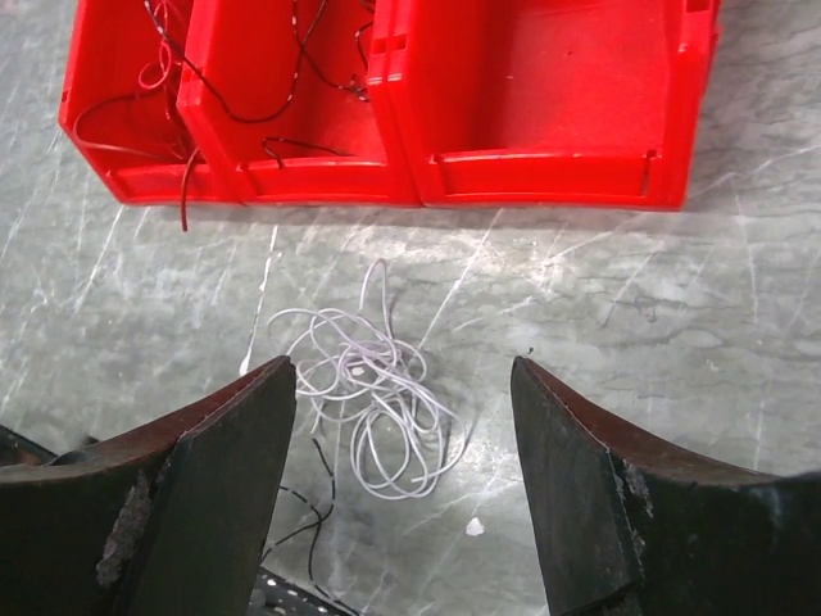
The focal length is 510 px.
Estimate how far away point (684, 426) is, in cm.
22.2
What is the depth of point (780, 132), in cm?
21.9
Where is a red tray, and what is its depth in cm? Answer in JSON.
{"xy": [534, 102], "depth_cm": 26.6}
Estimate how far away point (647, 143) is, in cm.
24.0
